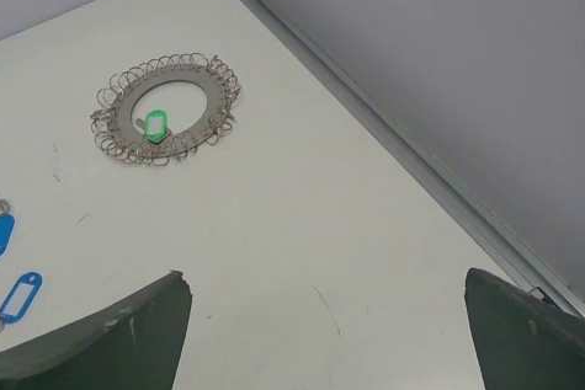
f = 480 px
Work out how far the green tag is from the camera's viewpoint. Give it in centimetres. -> 50.4 centimetres
Tell me how far the end effector's fingertips are from the blue-tagged key seen at column 21, row 297. Give it in centimetres. -> 38.2 centimetres
How far across, left or right, is the green tag from the jaws (centimetres)? -> 18.4 centimetres to the left
